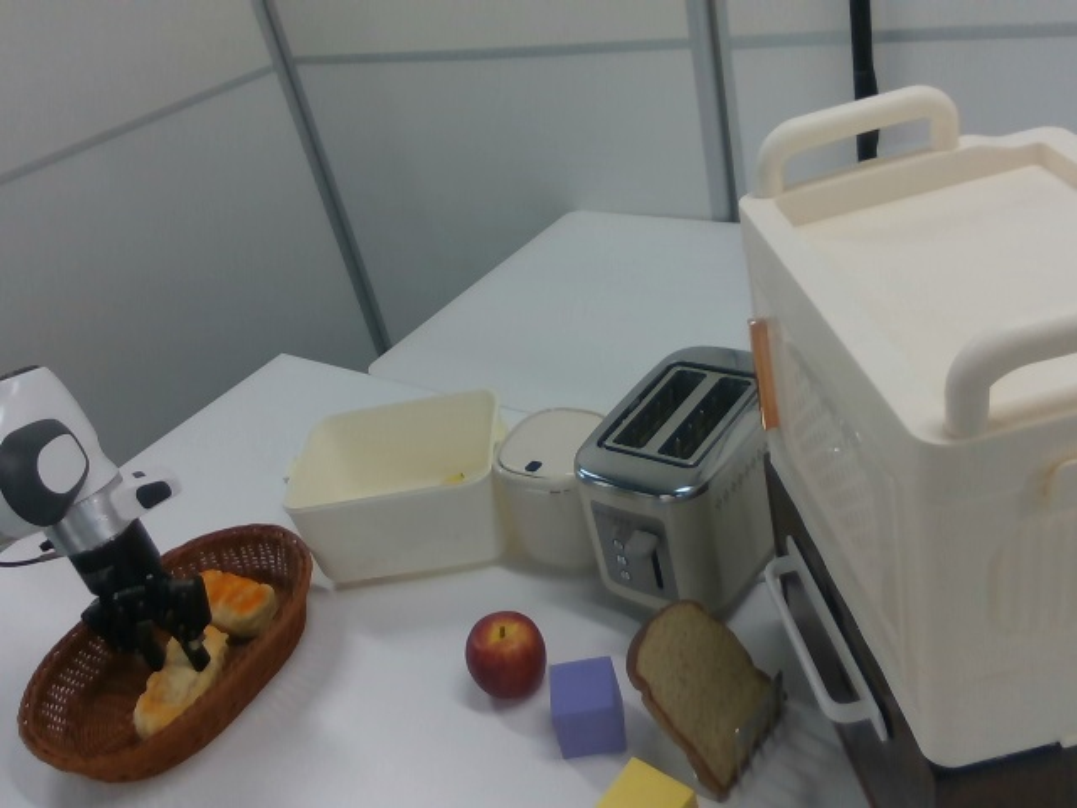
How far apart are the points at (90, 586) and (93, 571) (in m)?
0.023
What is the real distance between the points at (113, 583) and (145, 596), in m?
0.042
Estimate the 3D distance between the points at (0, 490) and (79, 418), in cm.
13.6
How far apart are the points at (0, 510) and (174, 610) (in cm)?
24.9
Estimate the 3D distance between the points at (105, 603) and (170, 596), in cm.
6.7
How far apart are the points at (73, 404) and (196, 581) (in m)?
0.214
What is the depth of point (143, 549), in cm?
102.7
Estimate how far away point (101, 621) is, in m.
1.070
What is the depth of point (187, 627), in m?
1.057
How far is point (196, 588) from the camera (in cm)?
104.4
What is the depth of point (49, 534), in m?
0.985
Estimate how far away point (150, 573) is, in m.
1.029
